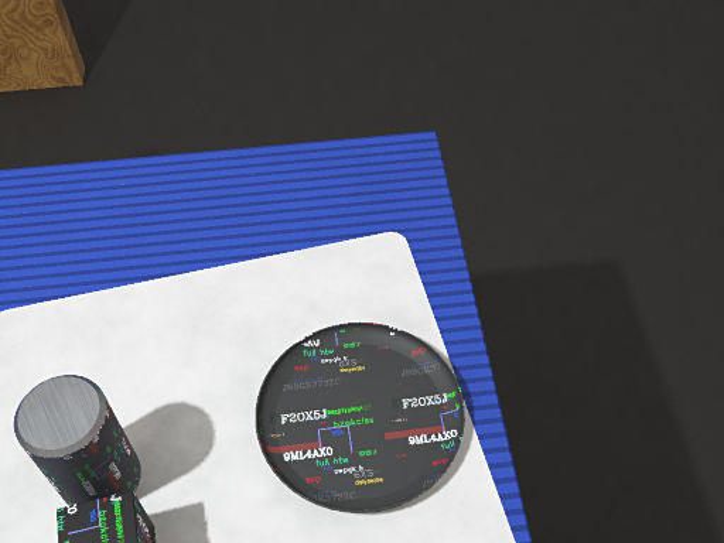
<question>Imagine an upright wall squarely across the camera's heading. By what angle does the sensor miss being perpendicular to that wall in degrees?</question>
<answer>36</answer>
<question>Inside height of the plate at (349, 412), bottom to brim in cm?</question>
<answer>1.2</answer>
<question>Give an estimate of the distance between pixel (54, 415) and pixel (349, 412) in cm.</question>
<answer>24.7</answer>
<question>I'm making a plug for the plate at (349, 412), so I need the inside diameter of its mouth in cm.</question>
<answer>17.6</answer>
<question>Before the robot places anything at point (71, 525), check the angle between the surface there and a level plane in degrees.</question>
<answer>0</answer>
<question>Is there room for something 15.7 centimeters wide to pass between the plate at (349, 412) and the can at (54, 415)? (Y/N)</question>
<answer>N.</answer>
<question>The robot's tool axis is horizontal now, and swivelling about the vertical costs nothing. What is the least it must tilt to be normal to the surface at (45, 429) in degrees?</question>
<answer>90</answer>
